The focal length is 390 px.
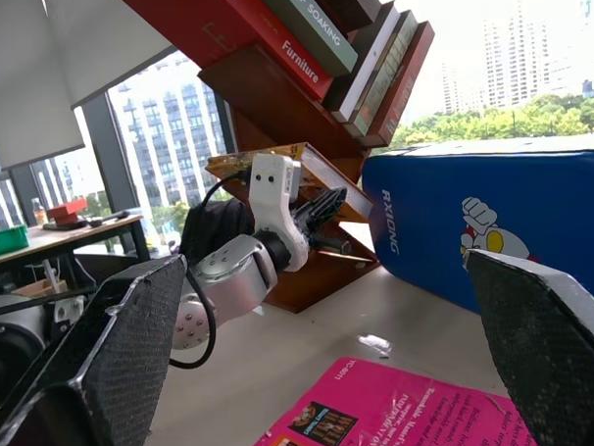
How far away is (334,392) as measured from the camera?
280 millimetres

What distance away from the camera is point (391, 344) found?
357mm

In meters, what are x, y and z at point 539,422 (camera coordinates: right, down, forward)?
(0.045, 0.037, 0.072)

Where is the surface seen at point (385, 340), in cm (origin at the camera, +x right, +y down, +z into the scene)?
(8.3, 11.0, 36.4)

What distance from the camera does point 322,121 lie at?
519mm

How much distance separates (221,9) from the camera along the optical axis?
1.365 feet

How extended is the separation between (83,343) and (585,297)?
85 mm

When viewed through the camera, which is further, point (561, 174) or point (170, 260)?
point (561, 174)

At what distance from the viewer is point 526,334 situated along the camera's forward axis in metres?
0.075

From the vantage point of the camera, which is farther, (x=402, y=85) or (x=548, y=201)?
(x=402, y=85)

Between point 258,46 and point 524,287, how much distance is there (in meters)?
0.433

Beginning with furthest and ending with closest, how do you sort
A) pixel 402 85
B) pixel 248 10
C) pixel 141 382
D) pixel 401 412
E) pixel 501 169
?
pixel 402 85 > pixel 248 10 > pixel 501 169 > pixel 401 412 > pixel 141 382

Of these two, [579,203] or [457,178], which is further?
[457,178]

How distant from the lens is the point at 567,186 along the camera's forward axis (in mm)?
273

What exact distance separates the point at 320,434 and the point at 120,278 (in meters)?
0.213

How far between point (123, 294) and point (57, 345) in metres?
0.014

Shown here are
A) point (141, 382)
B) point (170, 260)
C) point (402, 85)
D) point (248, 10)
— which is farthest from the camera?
point (402, 85)

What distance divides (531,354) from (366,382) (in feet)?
0.746

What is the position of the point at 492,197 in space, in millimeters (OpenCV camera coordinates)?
(166, -22, 331)

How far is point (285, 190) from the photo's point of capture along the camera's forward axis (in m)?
0.336

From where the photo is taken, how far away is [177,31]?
1.571 ft

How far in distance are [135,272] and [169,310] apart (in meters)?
0.013

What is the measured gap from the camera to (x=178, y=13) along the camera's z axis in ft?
1.466
